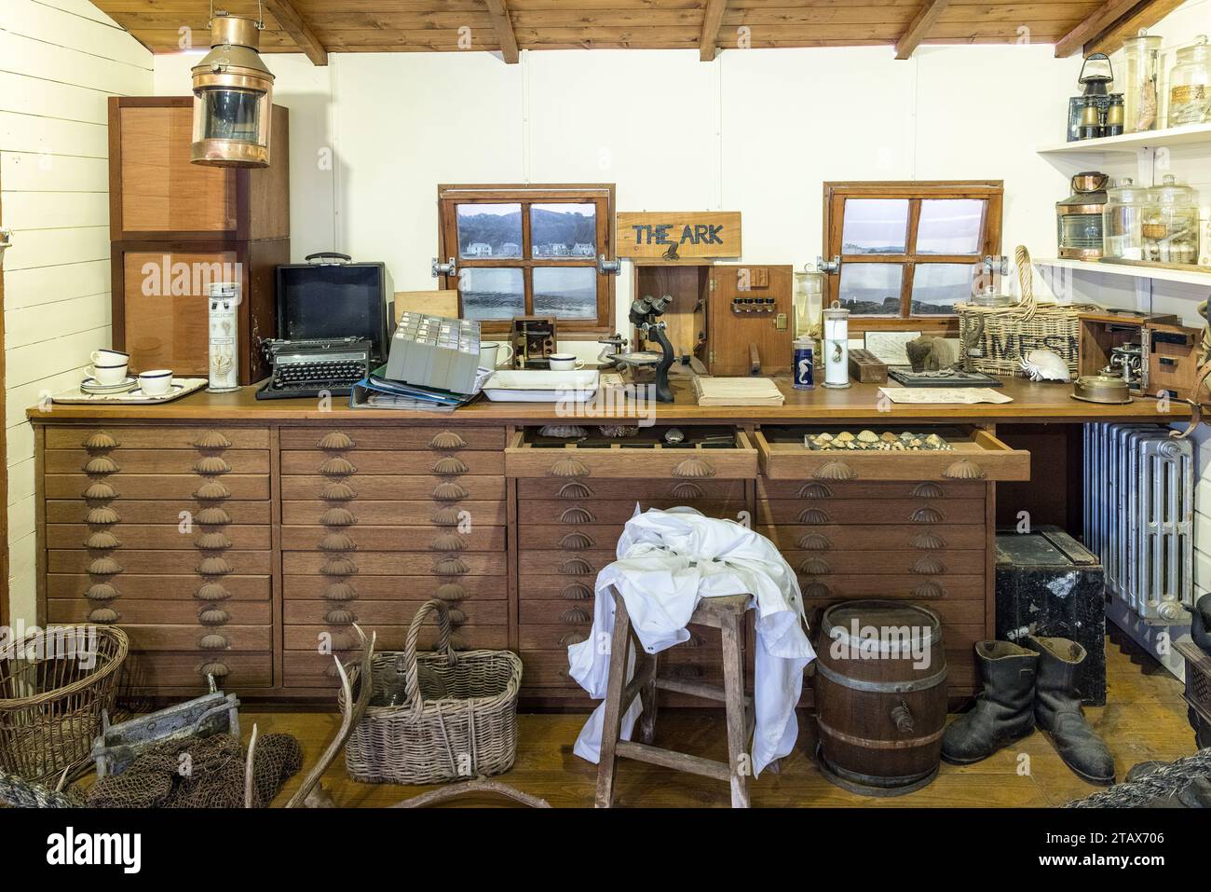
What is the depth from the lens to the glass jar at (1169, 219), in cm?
407.4
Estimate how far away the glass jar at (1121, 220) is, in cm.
436.3
